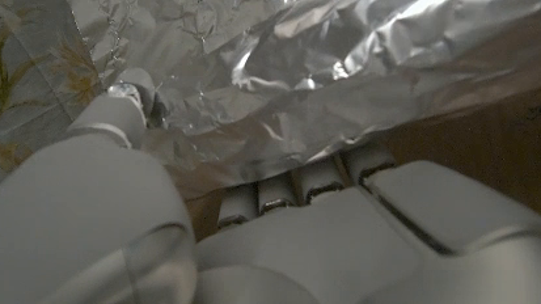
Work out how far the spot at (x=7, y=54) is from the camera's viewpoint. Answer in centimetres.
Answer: Roughly 32.2 centimetres from the viewpoint.
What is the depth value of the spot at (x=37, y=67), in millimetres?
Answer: Roughly 350 millimetres from the viewpoint.
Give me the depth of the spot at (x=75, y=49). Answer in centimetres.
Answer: I'd say 40.2 centimetres.
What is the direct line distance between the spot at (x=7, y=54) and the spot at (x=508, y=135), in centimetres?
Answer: Straight line: 51.2 centimetres.
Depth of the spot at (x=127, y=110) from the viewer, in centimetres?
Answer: I'd say 9.3 centimetres.
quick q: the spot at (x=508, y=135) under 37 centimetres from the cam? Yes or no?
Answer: yes
